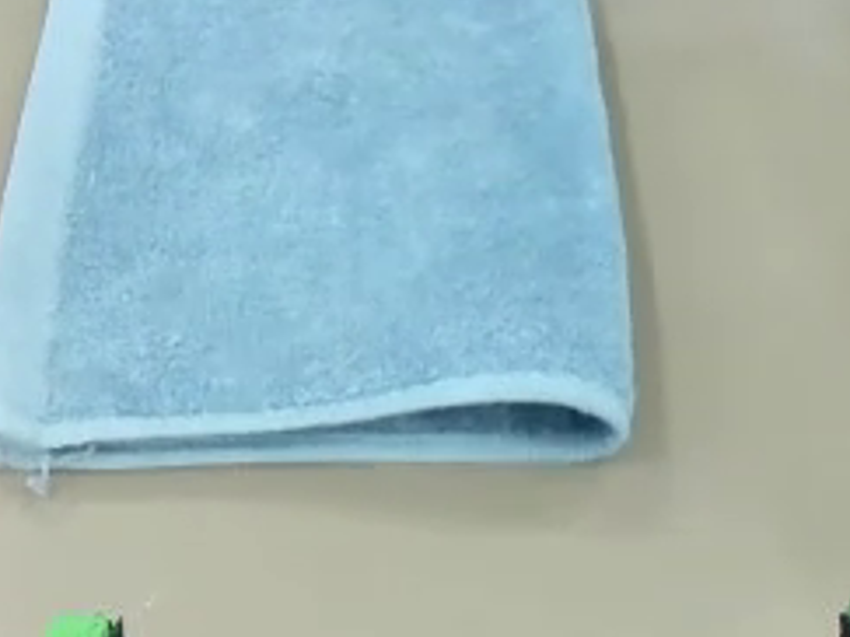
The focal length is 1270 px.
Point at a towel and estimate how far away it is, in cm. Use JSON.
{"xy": [313, 229], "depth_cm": 35.5}
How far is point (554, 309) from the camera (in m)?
0.348
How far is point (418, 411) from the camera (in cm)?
31.9
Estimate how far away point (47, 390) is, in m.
0.318
